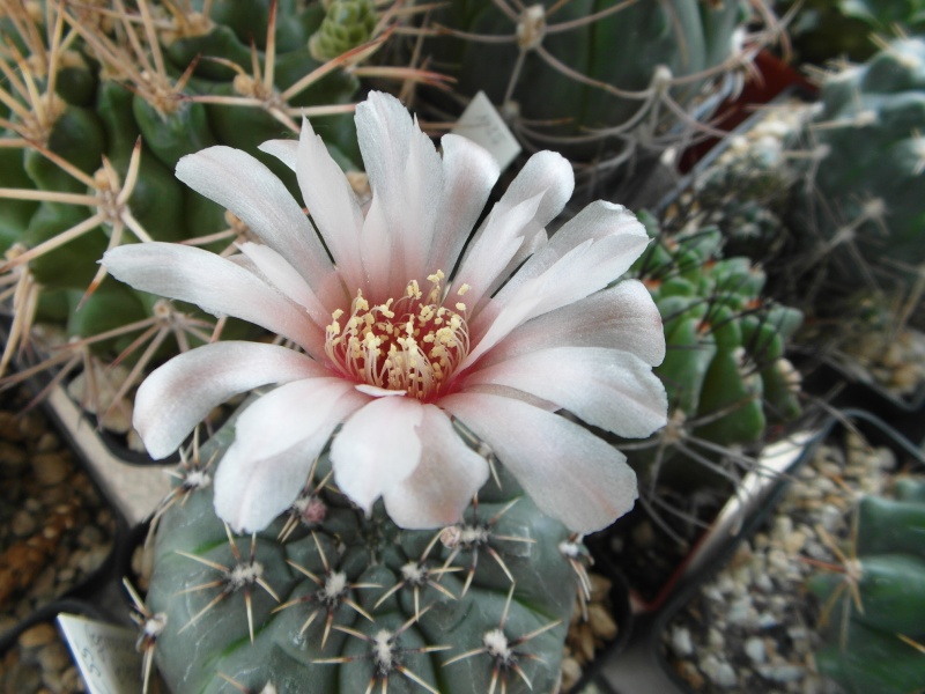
Compared with the flower center, is the plastic plant tag seen at x=488, y=130 farther from the camera? True or false?
=> true
Compared with the background cactus seen at x=713, y=356, is the pale pink petal seen at x=212, y=288 farther from the camera? True or false?
=> false
Compared with the spot at pixel x=789, y=544, is the spot at pixel x=400, y=274 farther from the camera? True or false?
=> false
How far does the plastic plant tag seen at x=488, y=130 sit from the spot at pixel x=394, y=120?
=> 0.067 m
The pale pink petal seen at x=212, y=288 to the flower center seen at x=401, y=340, how far?
=> 0.023 m
